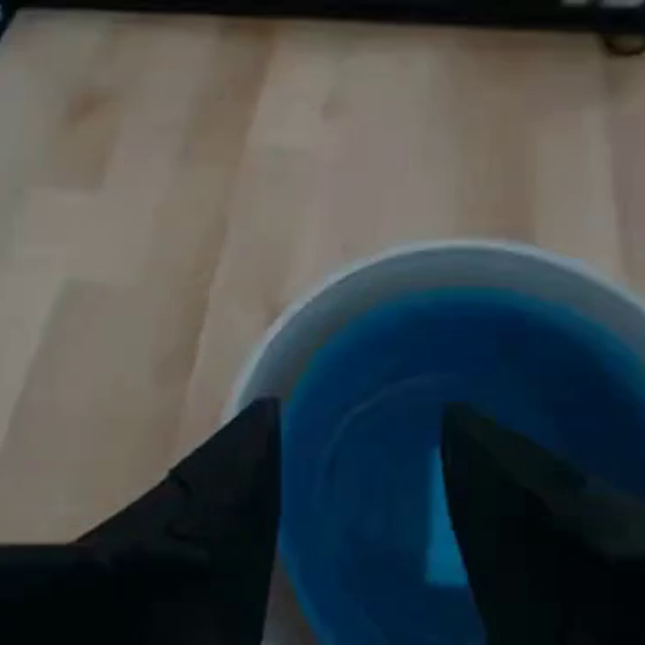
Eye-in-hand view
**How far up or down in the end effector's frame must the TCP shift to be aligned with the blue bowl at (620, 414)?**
Shift 3.4 cm down.

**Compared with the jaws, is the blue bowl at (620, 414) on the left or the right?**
The answer is right.

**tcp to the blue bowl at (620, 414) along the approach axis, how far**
Approximately 6.3 cm.

